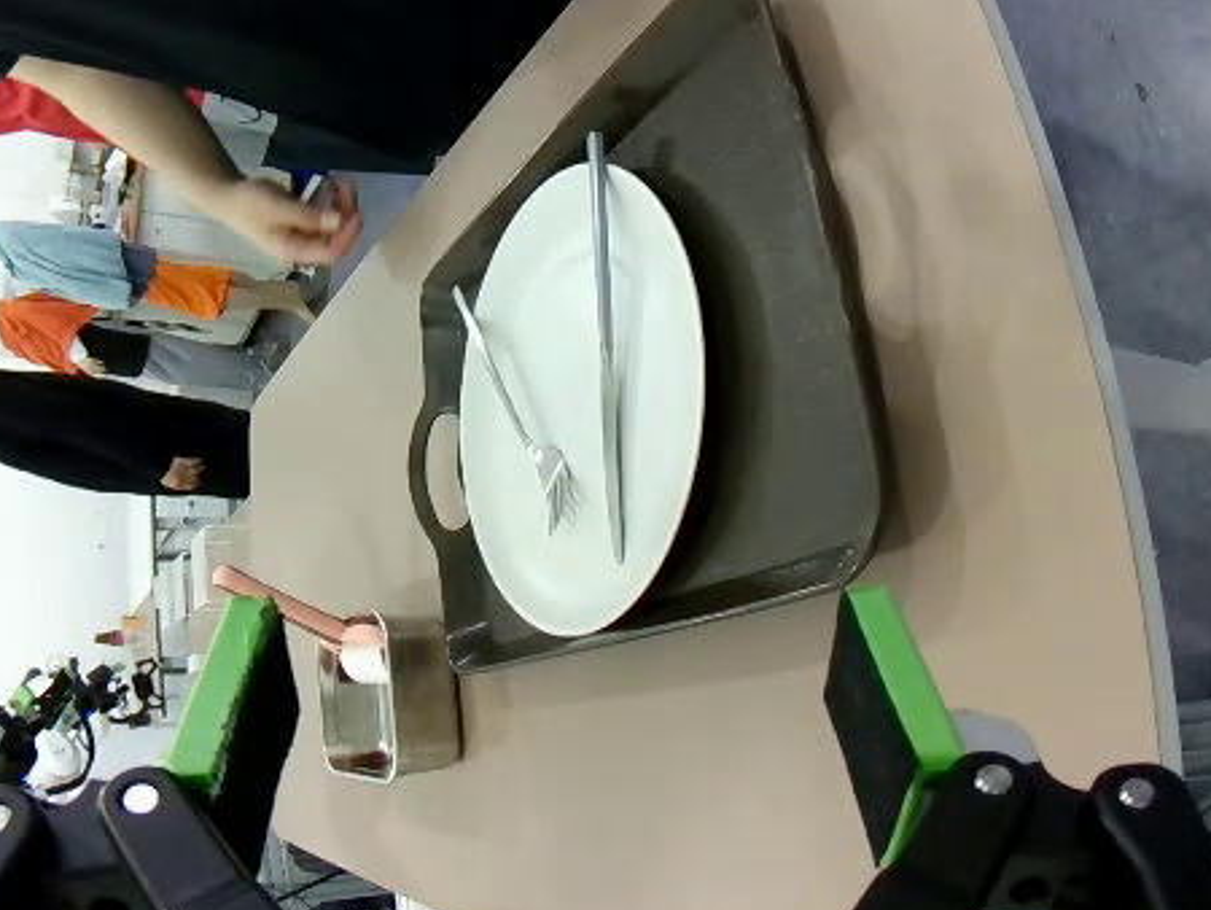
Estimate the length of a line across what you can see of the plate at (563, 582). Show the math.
Actual span ≈ 25.1 cm
Edges: (582, 165), (582, 634)
Span in the image = 634 - 165 = 469 px
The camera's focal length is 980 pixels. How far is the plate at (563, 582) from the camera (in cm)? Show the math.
Depth = focal length · actual span / span in the image = 980 · 25.1 / 469 = 52.4 cm
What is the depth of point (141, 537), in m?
3.58
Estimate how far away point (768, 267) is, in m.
0.42
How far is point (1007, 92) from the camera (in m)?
0.33
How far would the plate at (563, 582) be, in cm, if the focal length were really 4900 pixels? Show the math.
Depth = focal length · actual span / span in the image = 4900 · 25.1 / 469 = 262.2 cm
